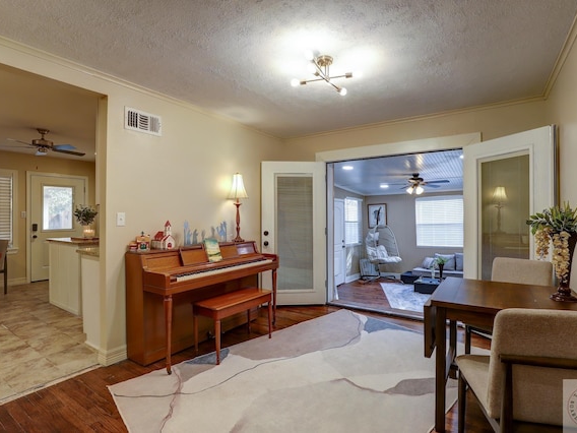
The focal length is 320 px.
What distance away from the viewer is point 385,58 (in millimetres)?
2422

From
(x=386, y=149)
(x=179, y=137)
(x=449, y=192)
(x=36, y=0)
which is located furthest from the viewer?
(x=449, y=192)

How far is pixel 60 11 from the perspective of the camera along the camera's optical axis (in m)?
1.90

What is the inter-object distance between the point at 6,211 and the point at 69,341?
4071 millimetres

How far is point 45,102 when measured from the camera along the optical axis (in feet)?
11.2

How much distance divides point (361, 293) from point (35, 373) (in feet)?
15.9

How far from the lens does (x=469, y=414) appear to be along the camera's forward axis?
1.94m

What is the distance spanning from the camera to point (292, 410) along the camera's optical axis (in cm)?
202

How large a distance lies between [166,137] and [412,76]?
2.36m

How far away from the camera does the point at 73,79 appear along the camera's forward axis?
8.29 feet

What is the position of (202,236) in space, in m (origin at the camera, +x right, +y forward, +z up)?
(-0.95, 3.55, -0.22)

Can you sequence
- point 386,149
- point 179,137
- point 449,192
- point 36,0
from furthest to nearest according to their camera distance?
point 449,192 → point 386,149 → point 179,137 → point 36,0

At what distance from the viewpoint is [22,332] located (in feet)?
11.3

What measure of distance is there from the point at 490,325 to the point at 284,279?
297cm

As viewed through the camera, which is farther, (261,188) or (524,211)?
(261,188)

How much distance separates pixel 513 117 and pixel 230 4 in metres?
3.06

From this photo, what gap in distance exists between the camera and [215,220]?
3.72m

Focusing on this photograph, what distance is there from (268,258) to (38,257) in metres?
5.15

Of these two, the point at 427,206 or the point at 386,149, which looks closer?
the point at 386,149

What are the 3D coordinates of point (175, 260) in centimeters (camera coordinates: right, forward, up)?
(-102, 289, -40)

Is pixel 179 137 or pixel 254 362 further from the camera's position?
pixel 179 137

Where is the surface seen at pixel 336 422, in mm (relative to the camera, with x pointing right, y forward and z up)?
(288, 1879, -1221)

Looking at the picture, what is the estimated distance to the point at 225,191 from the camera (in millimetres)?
3821
